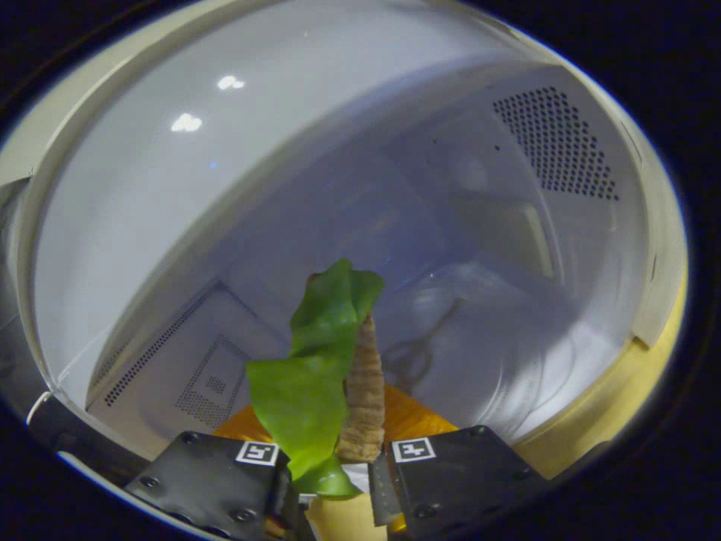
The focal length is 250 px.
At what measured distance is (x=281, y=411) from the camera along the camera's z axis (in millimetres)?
56

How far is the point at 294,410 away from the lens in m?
0.057

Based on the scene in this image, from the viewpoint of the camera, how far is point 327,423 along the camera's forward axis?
5.8 centimetres

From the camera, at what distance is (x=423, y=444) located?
66 millimetres

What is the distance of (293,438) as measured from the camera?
53 mm

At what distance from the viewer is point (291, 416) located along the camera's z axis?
56 millimetres

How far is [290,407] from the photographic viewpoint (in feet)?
0.188

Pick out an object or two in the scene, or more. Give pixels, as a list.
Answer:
- food (328, 376)
